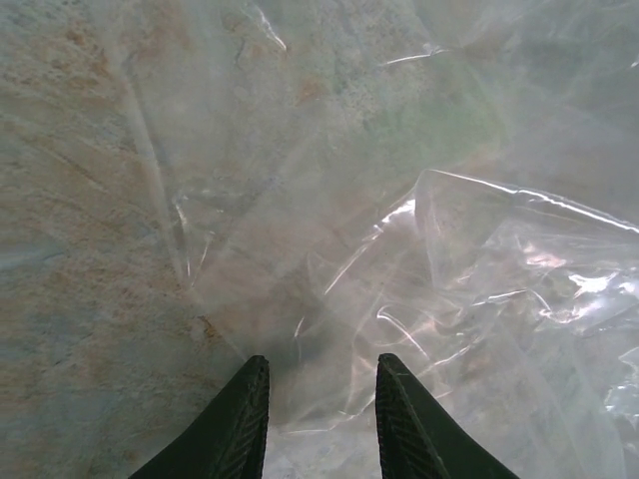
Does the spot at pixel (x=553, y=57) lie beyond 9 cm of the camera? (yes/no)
yes
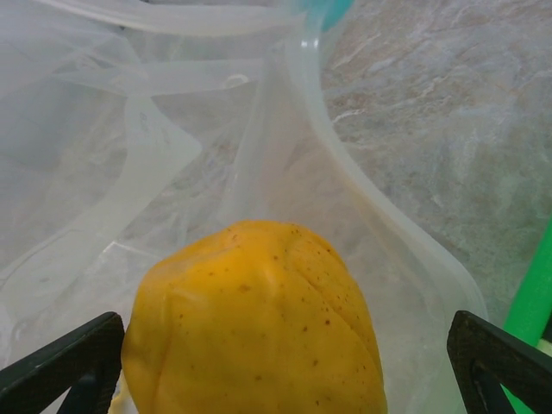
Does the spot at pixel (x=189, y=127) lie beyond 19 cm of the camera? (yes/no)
yes
